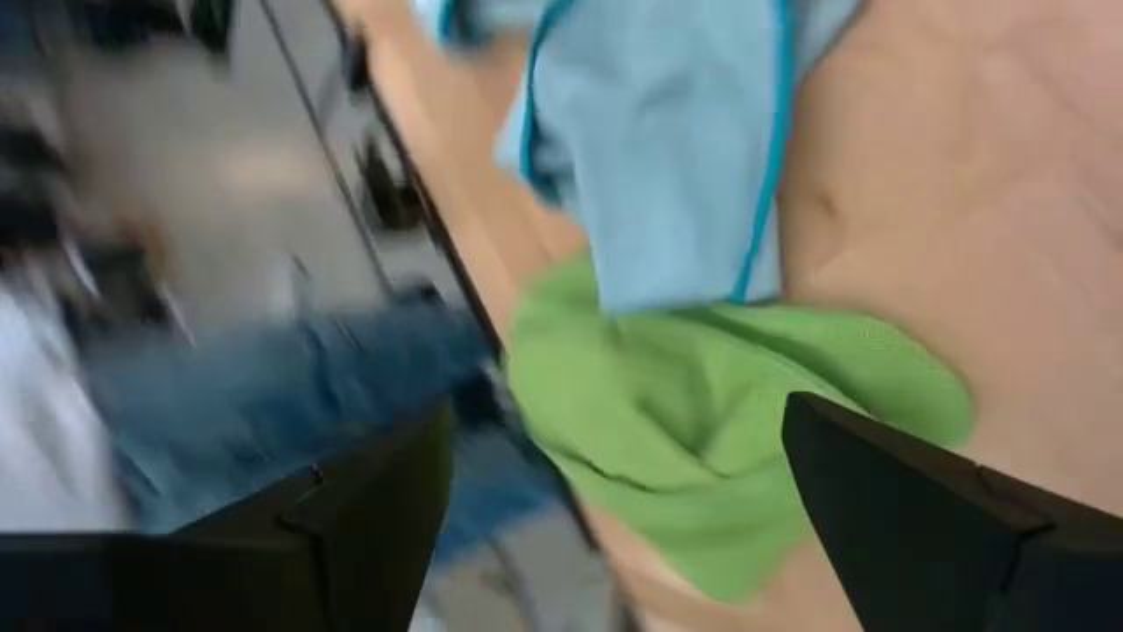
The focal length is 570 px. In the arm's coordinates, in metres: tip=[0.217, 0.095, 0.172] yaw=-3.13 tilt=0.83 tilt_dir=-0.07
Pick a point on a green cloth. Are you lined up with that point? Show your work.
Green cloth: at (653, 388)
Spot straight below the gripper: (924, 275)
Gap right in the image ≈ -0.104 m
Gap up in the image ≈ -0.072 m
Image right, in the arm's axes = (cos(yaw), sin(yaw)) = (cos(-3.13), sin(-3.13)) = (-1.000, -0.012)
Image up, in the arm's axes = (-sin(yaw), cos(yaw)) = (0.012, -1.000)
Move = gap right · image right + gap up · image up = -0.104 · (-1.000, -0.012) + (-0.072) · (0.012, -1.000) = (0.103, 0.073) m
New position = tip + move = (0.217, 0.095) + (0.103, 0.073) = (0.320, 0.168) m
Length of the move = √(0.103² + 0.073²) = 0.126 m
Lined up (within 0.02 m)? 0.126 ≥ 0.02, so no
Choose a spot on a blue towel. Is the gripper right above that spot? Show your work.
Blue towel: at (650, 125)
Spot straight below the gripper: (924, 275)
Gap right in the image ≈ -0.103 m
Gap up in the image ≈ 0.059 m
Image right, in the arm's axes = (cos(yaw), sin(yaw)) = (cos(-3.13), sin(-3.13)) = (-1.000, -0.012)
Image up, in the arm's axes = (-sin(yaw), cos(yaw)) = (0.012, -1.000)
Move = gap right · image right + gap up · image up = -0.103 · (-1.000, -0.012) + 0.059 · (0.012, -1.000) = (0.104, -0.058) m
New position = tip + move = (0.217, 0.095) + (0.104, -0.058) = (0.321, 0.037) m
Length of the move = √(0.104² + (-0.058)²) = 0.119 m
Lined up (within 0.02 m)? 0.119 ≥ 0.02, so no
